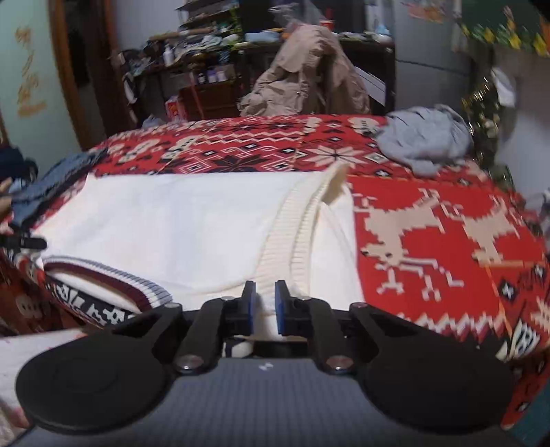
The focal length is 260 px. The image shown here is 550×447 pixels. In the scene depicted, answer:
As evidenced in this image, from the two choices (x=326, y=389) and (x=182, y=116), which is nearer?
(x=326, y=389)

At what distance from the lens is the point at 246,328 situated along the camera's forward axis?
0.091 meters

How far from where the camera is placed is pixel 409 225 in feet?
0.730

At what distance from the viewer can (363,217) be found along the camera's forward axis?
24.2cm

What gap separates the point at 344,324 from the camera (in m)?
0.084

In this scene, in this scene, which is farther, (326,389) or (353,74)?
(353,74)

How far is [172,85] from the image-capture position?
213.9cm

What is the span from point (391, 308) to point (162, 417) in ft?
0.540

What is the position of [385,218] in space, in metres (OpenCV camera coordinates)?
(0.121, -0.008, 0.236)

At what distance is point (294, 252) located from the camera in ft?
0.604

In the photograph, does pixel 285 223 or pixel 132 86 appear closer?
pixel 285 223

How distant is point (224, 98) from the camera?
67.69 inches

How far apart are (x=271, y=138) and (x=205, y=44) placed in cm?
167.6

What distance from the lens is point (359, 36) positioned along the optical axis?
46.09 inches

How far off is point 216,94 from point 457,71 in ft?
5.483

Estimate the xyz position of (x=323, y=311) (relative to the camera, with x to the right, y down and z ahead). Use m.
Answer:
(0.021, 0.031, 0.087)

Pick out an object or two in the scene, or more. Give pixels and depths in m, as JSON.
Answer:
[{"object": "ribbed sleeve cuff", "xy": [299, 233], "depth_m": 0.203}, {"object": "crumpled grey garment", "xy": [422, 137], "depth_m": 0.335}, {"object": "sweater", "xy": [178, 223], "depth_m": 0.254}]

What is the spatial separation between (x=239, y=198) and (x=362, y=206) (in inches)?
5.19
